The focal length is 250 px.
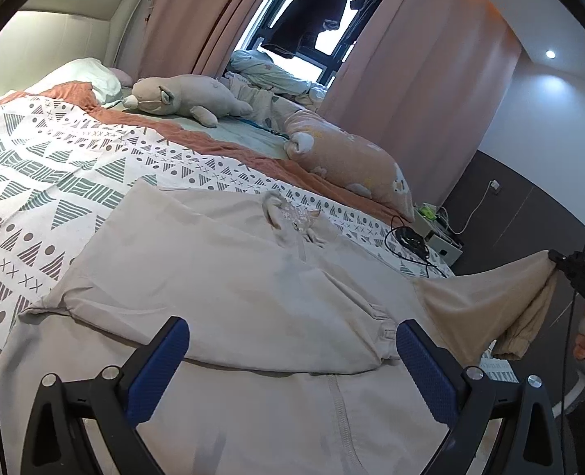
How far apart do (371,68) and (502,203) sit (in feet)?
3.986

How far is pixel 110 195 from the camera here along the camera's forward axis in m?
0.333

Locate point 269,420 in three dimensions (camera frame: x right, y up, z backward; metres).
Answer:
(-0.020, -0.160, -0.179)

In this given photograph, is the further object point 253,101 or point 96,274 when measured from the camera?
point 253,101

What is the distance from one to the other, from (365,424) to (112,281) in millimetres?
308

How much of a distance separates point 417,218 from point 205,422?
5.246ft

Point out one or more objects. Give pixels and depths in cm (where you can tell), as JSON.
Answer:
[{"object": "bedspread", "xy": [46, 183]}, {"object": "zipper", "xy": [342, 416], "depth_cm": 21.0}, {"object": "large beige zip jacket", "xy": [225, 281], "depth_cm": 29.7}, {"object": "plush toy", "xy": [185, 96], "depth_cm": 81.0}, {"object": "raised sleeve", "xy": [481, 301]}, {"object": "peach pillow", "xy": [349, 167], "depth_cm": 91.0}]

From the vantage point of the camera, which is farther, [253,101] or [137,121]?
[253,101]

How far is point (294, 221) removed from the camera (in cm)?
52.4

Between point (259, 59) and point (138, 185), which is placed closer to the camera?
point (138, 185)

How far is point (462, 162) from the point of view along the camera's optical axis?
1538mm

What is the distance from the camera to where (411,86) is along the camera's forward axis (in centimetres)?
119.9

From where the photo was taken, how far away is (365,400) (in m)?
0.235

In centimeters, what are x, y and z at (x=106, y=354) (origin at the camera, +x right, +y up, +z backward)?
(-15.6, -9.7, -15.3)

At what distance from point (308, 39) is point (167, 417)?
2018mm

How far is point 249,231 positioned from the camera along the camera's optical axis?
1.361 ft

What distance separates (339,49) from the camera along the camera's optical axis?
178.3 cm

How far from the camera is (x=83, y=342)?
5.79 inches
